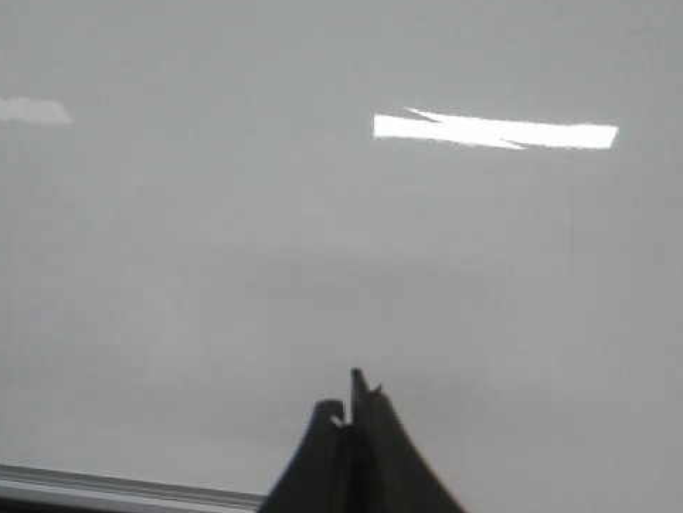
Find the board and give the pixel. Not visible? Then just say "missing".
<320, 250>

